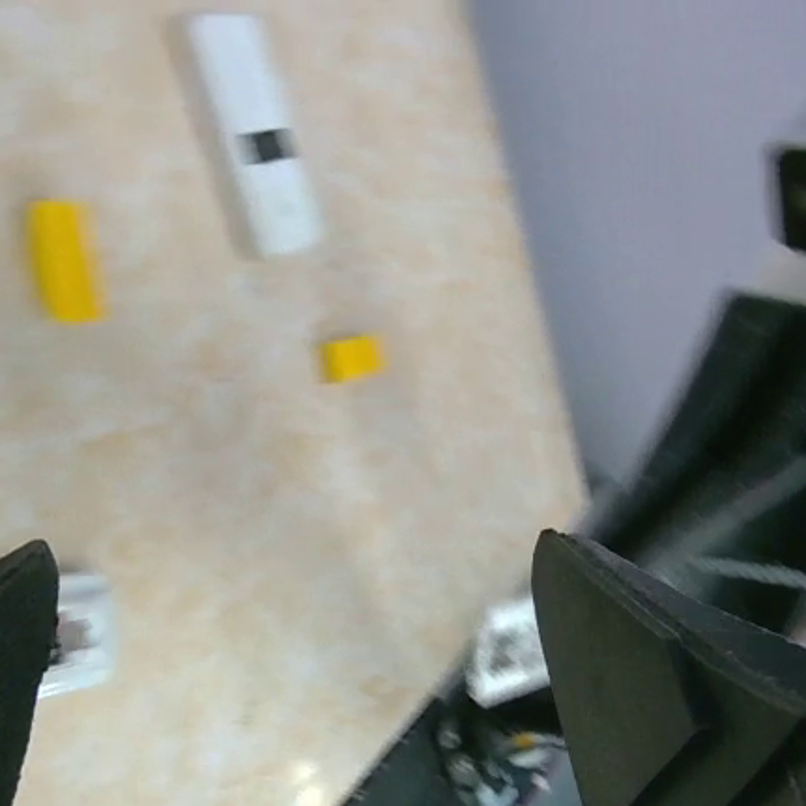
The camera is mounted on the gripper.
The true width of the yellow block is 0.026 metres.
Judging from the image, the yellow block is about 0.054 metres long.
